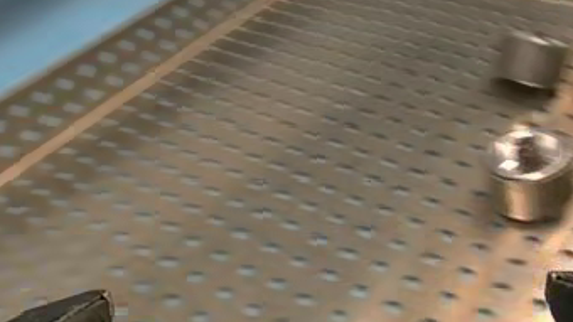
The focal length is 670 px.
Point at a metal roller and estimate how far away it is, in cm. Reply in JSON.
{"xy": [530, 161], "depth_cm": 28.9}
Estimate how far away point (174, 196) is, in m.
0.32
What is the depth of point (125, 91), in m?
0.39
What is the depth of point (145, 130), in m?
0.36
